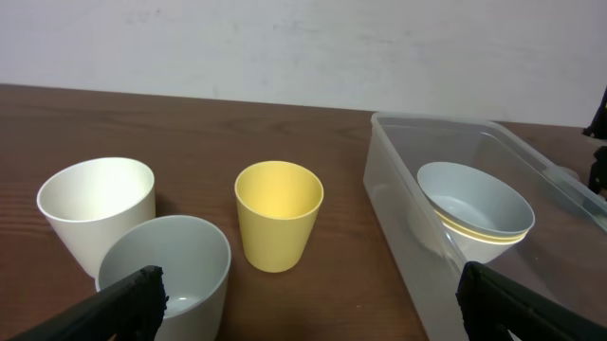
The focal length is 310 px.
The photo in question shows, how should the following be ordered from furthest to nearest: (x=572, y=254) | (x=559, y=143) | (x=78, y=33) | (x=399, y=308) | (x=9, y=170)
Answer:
(x=559, y=143), (x=78, y=33), (x=9, y=170), (x=572, y=254), (x=399, y=308)

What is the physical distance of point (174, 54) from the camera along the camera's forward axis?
1.748 feet

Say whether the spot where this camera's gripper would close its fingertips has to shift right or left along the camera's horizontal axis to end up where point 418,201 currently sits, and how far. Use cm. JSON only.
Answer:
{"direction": "right", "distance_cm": 9.2}

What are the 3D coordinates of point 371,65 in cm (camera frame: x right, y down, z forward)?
(12.3, -19.8, 57.7)

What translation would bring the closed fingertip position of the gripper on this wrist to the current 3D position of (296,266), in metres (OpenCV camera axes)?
(-0.008, 0.060, 0.206)

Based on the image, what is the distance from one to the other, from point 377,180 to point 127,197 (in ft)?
0.846

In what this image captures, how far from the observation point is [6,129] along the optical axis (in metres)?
0.420

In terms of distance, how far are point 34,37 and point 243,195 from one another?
0.507 meters

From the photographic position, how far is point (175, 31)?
0.512 meters

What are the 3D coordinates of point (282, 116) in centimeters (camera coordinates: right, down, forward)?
(-4.3, -10.0, 56.3)

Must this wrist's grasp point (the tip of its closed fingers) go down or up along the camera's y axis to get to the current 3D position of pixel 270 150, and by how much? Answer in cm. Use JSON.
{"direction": "up", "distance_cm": 6.6}

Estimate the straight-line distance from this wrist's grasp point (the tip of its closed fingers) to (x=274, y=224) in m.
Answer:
0.143

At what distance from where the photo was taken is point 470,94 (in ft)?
2.066

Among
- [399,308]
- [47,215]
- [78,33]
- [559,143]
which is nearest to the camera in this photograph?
[47,215]

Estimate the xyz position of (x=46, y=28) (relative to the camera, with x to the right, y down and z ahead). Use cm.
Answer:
(-41.9, -23.1, 49.3)

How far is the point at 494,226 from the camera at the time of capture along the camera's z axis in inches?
13.44

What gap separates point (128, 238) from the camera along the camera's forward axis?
8.01 inches

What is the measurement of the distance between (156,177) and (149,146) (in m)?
0.077

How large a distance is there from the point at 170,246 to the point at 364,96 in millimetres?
487

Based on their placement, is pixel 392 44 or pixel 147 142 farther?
pixel 392 44

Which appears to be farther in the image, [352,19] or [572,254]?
[352,19]

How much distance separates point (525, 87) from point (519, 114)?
0.201ft

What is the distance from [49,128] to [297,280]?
421mm

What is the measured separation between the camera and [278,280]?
0.937 ft

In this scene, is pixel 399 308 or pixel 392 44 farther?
pixel 392 44

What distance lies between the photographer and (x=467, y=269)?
0.086m

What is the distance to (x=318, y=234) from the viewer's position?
33.9cm
